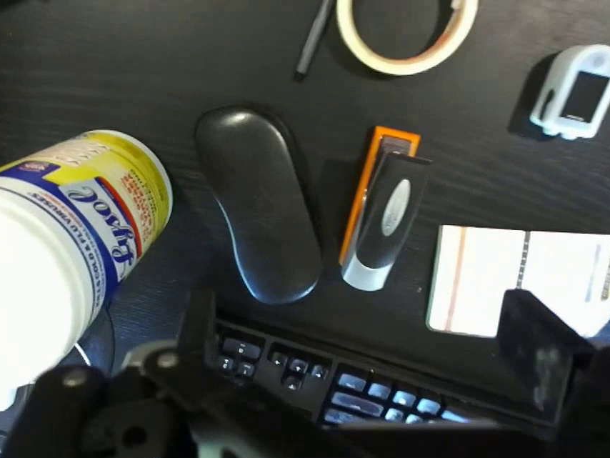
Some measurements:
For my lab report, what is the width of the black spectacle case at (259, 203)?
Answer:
The black spectacle case at (259, 203): about 6.6 centimetres.
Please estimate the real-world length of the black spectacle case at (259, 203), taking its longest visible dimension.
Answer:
Around 16.0 centimetres, longest side.
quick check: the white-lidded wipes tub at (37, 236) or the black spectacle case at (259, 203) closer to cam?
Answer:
the white-lidded wipes tub
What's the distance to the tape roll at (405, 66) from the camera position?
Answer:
Approximately 37.4 centimetres.
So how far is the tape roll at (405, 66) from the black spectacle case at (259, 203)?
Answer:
It comes to 14.4 centimetres.
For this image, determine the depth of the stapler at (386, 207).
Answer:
It's about 35.7 centimetres away.
